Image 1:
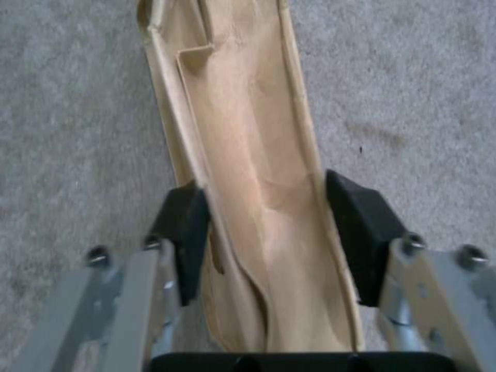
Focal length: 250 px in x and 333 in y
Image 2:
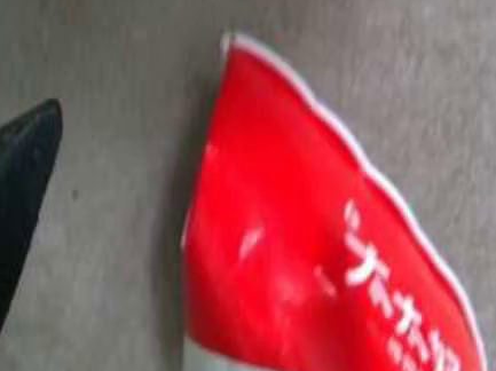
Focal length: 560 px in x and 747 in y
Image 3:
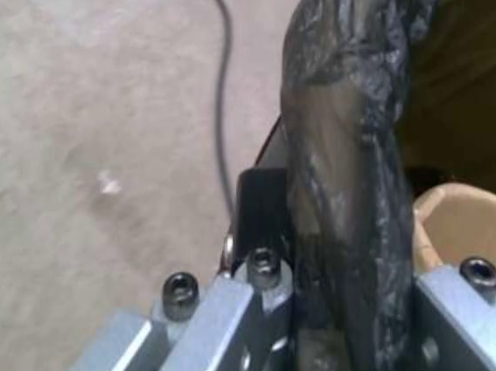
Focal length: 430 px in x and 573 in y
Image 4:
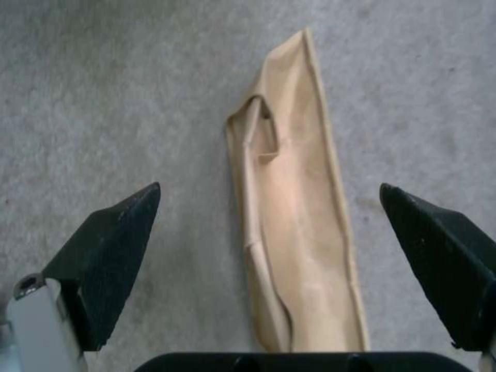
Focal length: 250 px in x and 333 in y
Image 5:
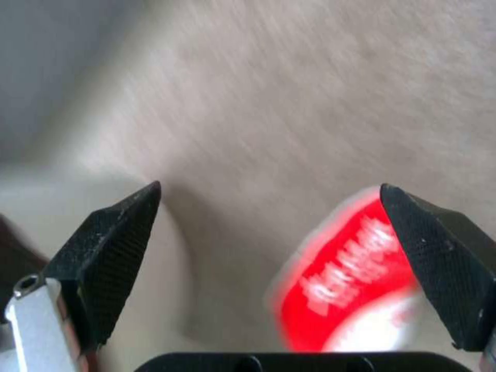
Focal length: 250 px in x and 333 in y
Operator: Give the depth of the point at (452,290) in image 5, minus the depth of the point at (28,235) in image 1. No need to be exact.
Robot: -67 mm
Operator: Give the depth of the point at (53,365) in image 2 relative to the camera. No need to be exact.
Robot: Roughly 202 mm
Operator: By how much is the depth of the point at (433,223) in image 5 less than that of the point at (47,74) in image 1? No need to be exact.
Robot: 63 mm
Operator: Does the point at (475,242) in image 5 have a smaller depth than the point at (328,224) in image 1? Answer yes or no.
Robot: Yes
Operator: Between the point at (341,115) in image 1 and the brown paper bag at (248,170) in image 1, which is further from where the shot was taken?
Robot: The point at (341,115) in image 1
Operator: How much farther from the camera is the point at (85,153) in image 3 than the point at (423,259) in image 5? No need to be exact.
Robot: 383 mm
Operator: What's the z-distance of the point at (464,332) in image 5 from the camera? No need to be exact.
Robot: Roughly 77 mm
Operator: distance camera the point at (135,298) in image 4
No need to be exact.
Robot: Roughly 209 mm
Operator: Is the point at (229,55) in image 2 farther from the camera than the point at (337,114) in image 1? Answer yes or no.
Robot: Yes
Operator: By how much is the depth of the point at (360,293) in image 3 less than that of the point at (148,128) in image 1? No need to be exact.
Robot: 63 mm
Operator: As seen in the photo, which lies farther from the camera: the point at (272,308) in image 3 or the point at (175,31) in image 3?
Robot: The point at (175,31) in image 3
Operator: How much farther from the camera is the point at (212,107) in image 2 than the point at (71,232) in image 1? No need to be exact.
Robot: 73 mm
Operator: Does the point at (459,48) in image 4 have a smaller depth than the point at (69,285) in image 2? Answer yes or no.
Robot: No
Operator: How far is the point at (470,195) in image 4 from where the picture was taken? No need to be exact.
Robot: Roughly 242 mm
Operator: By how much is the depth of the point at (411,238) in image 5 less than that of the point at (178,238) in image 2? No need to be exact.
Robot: 120 mm
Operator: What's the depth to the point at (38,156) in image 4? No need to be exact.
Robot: Roughly 208 mm
